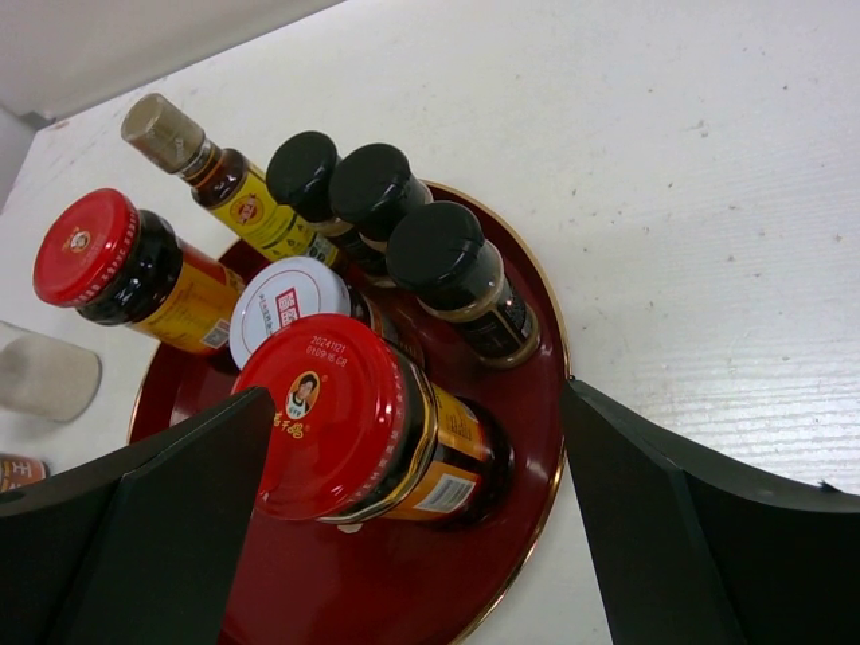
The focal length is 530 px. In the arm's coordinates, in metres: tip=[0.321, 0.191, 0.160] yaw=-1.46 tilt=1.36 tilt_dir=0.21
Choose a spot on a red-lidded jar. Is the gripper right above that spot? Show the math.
Red-lidded jar: pixel (371, 442)
Going straight down, the gripper lands at: (540, 476)
Error right in the picture: about -0.014 m
Error up in the picture: about -0.010 m (measured in the arm's xy plane; from this camera angle, the point appears above the landing spot)
Picture right, in the arm's axes = (cos(yaw), sin(yaw)) = (cos(-1.46), sin(-1.46)) = (0.111, -0.994)
Picture up, in the arm's axes = (-sin(yaw), cos(yaw)) = (0.994, 0.111)
Move = error right * picture right + error up * picture up = -0.014 * (0.111, -0.994) + (-0.010) * (0.994, 0.111) = (-0.011, 0.013) m
Target = tip + move = (0.321, 0.191) + (-0.011, 0.013) = (0.310, 0.204) m
Distance to move = sqrt((-0.011)^2 + 0.013^2) = 0.017 m
Lined up (within 0.02 m)? 0.017 < 0.02, so yes
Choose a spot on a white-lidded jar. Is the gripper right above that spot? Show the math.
White-lidded jar: pixel (297, 288)
Going straight down, the gripper lands at: (540, 476)
Error right in the picture: about -0.078 m
Error up in the picture: about 0.075 m
Picture right, in the arm's axes = (cos(yaw), sin(yaw)) = (cos(-1.46), sin(-1.46)) = (0.111, -0.994)
Picture up, in the arm's axes = (-sin(yaw), cos(yaw)) = (0.994, 0.111)
Move = error right * picture right + error up * picture up = -0.078 * (0.111, -0.994) + 0.075 * (0.994, 0.111) = (0.066, 0.086) m
Target = tip + move = (0.321, 0.191) + (0.066, 0.086) = (0.387, 0.277) m
Distance to move = sqrt(0.066^2 + 0.086^2) = 0.108 m
Lined up (within 0.02 m)? 0.108 >= 0.02, so no
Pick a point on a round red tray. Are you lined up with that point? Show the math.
Round red tray: pixel (393, 583)
Going straight down, the gripper lands at: (540, 476)
Error right in the picture: about -0.083 m
Error up in the picture: about -0.045 m
Picture right, in the arm's axes = (cos(yaw), sin(yaw)) = (cos(-1.46), sin(-1.46)) = (0.111, -0.994)
Picture up, in the arm's axes = (-sin(yaw), cos(yaw)) = (0.994, 0.111)
Move = error right * picture right + error up * picture up = -0.083 * (0.111, -0.994) + (-0.045) * (0.994, 0.111) = (-0.054, 0.078) m
Target = tip + move = (0.321, 0.191) + (-0.054, 0.078) = (0.267, 0.269) m
Distance to move = sqrt((-0.054)^2 + 0.078^2) = 0.095 m
Lined up (within 0.02 m)? 0.095 >= 0.02, so no
